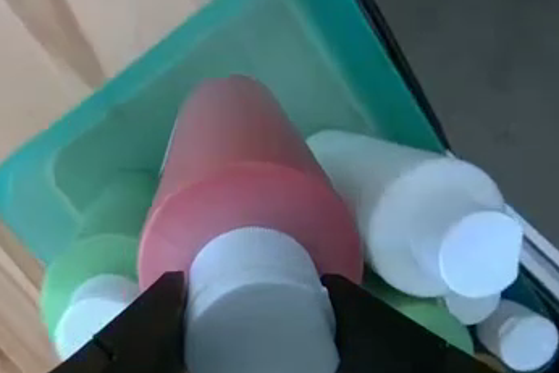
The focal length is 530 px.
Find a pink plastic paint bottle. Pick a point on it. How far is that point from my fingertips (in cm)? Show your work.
Where the fingertips would meet: at (255, 309), depth ≈ 11.0 cm
Pink plastic paint bottle: at (247, 228), depth ≈ 10.6 cm
Forward = object depth - fingertip depth = 10.6 - 11.0 = -0.4 cm
Right of the fingertips ≈ -0.2 cm
Down from the fingertips ≈ -1.7 cm
Total distance = √(forward² + right² + down²) = √((-0.4)² + (-0.2)² + (-1.7)²) = 1.8 cm
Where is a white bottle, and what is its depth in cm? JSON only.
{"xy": [438, 230], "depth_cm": 15.9}
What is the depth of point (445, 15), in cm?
109.4
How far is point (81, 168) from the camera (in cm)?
30.5
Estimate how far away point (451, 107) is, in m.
1.141
